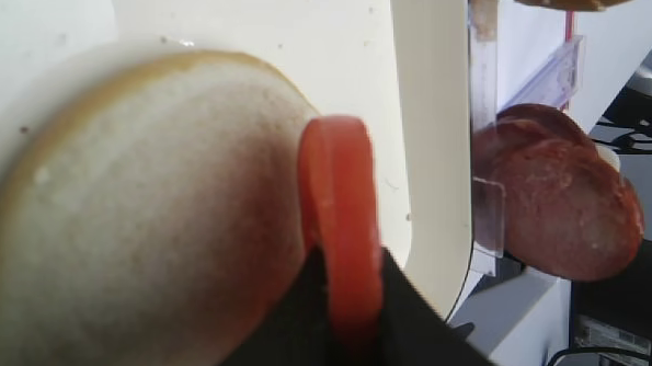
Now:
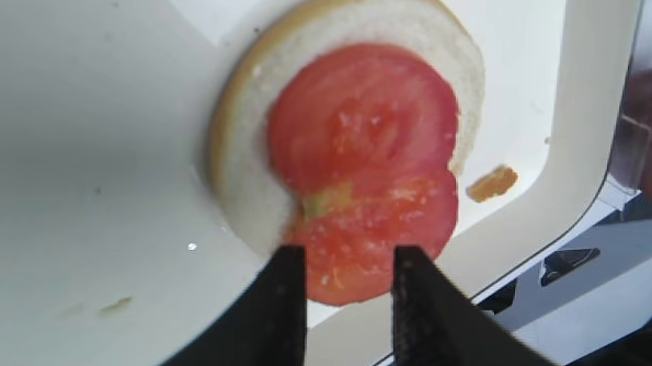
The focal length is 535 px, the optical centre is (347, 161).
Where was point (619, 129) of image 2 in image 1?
[474, 192]
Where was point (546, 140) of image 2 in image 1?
[407, 217]
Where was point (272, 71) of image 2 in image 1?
[66, 175]
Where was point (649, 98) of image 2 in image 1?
[493, 155]
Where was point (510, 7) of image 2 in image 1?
[348, 78]
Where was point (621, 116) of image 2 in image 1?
[473, 178]
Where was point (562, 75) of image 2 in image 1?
[410, 145]
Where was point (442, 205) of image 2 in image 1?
hidden
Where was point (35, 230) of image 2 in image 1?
out of view
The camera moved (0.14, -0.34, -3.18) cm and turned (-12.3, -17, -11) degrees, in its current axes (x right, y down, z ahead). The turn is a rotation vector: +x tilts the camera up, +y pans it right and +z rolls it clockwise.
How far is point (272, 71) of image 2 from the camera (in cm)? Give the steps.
Same point in image 1: (66, 175)
Lens distortion: small
Corrected for the turn = (66, 175) rotated by (12.3, 17, 11) degrees = (254, 27)
Parallax in y = 27 − 71 = -44 px
Pixels from centre = 27 − 161 = -134 px
Depth = (focal length × move down − pixels from centre × move ahead) / parallax = (535 × (-0.34) − (-134) × (-3.18)) / (-44) = (-181.9 − 426.12) / (-44) = -608.02 / (-44) = 13.8 cm
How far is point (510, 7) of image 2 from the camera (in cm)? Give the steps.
Same point in image 1: (348, 78)
Lens distortion: small
Corrected for the turn = (348, 78) rotated by (12.3, 17, 11) degrees = (547, -35)
Parallax in y = -35 − 7 = -42 px
Pixels from centre = -35 − 161 = -196 px
Depth = (focal length × move down − pixels from centre × move ahead) / parallax = (535 × (-0.34) − (-196) × (-3.18)) / (-42) = (-181.9 − 623.28) / (-42) = -805.18 / (-42) = 19.2 cm
